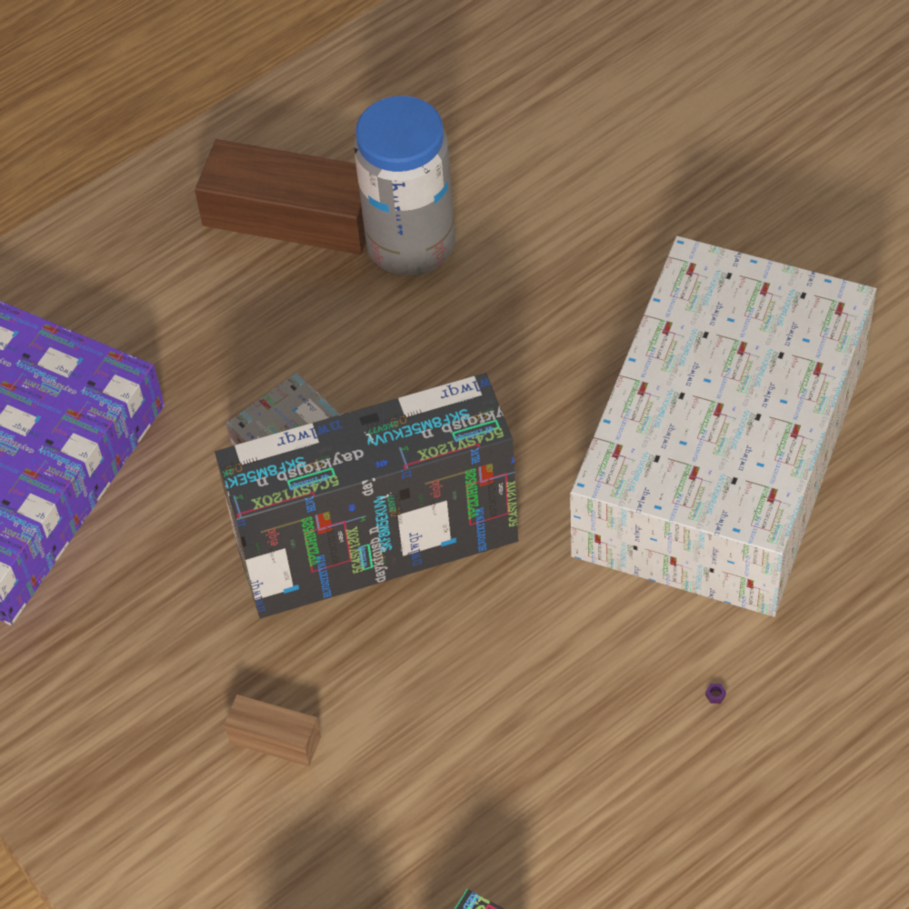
Now find how far the box seen at x=372, y=494 is from the block seen at x=282, y=196. Tell me briefly. Answer: Just about 0.4 m.
What's the distance to the jar seen at x=404, y=185 from the camera position? Tell me briefly. Answer: Maybe 1.9 m.
Tell me the distance from the viewpoint to the nut seen at x=715, y=688. Tell me briefly. Answer: Approximately 1.8 m.
Please estimate how far the nut seen at x=715, y=688 lies from the jar seen at x=404, y=185. Tell me briefly. Answer: About 0.5 m apart.
What's the z-distance of the block seen at x=282, y=196 from the camera? Tell me briefly. Answer: Around 2.0 m.
Which is closer to the camera if you compare the box seen at x=372, y=494 and the spot at pixel x=144, y=140? Answer in a sentence. Answer: It's the box seen at x=372, y=494.
Going by depth from the camera, is the spot at pixel x=354, y=256 the nearer one relative to the spot at pixel x=382, y=434? (yes/no) Answer: No.
